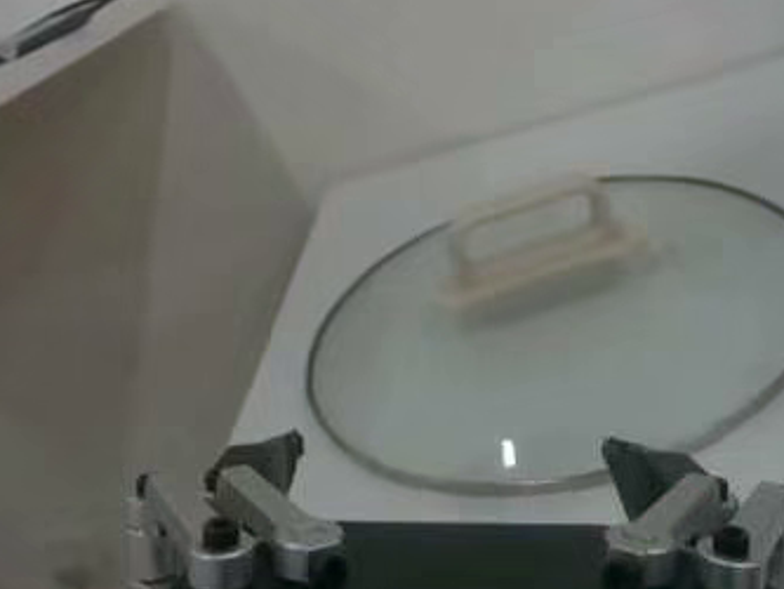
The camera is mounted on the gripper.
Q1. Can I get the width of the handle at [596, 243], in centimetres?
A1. About 4.6 cm

